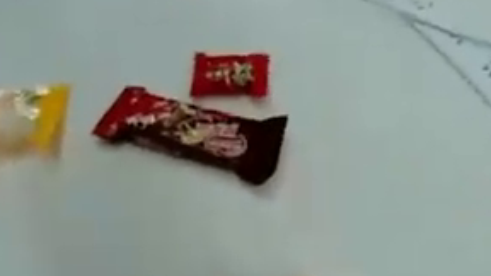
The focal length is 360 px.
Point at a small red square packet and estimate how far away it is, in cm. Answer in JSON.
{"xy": [220, 75], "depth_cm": 19.5}
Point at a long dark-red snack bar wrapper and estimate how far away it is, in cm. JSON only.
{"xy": [236, 143], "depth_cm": 16.9}
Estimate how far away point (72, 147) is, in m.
0.176
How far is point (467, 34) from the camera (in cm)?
25.0
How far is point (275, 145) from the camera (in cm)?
17.0
